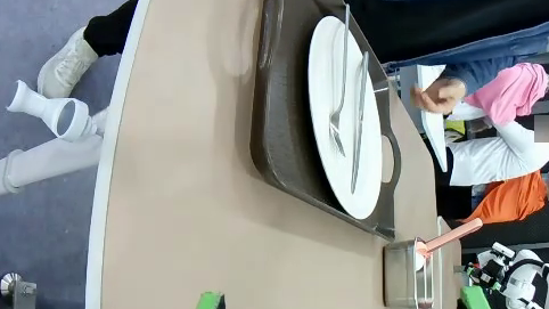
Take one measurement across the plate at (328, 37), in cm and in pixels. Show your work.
Physical span ≈ 24.7 cm
Edge pixels: (329, 16), (360, 218)
Apparent span = √((360 − 329)² + (218 − 16)²) = 204 px
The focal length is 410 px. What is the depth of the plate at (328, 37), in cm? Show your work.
Distance from the camera = focal length × physical span ÷ apparent span = 410 × 24.7 ÷ 204 = 49.6 cm
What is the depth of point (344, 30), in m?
0.497
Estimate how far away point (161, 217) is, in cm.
23.3
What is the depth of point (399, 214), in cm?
79.5
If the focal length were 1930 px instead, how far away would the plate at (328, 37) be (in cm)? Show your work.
Distance from the camera = focal length × physical span ÷ apparent span = 1930 × 24.7 ÷ 204 = 233.7 cm
